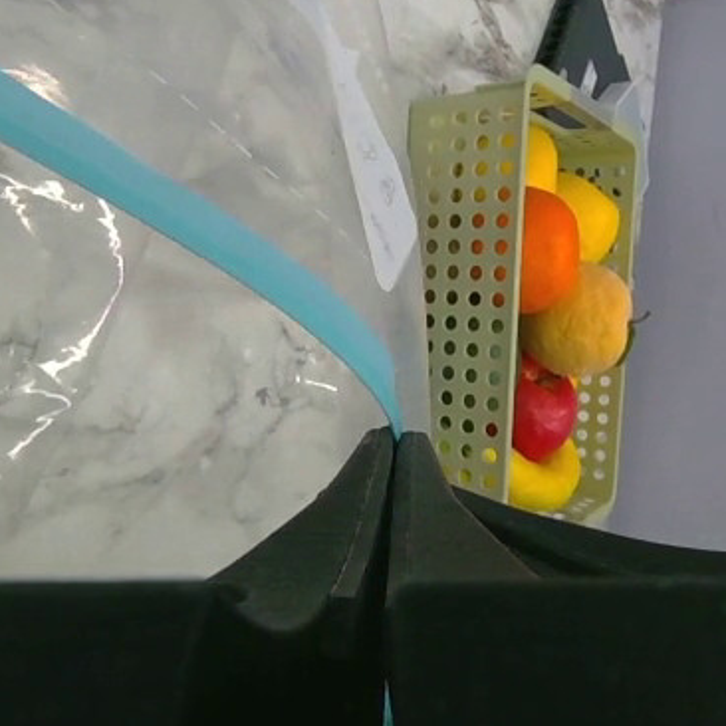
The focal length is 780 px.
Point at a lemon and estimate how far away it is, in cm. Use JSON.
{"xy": [596, 213], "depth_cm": 55.5}
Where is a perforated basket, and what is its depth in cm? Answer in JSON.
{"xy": [469, 139], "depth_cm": 44.9}
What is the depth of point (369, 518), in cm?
9.7
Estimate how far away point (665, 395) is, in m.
0.894
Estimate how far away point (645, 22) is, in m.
0.864
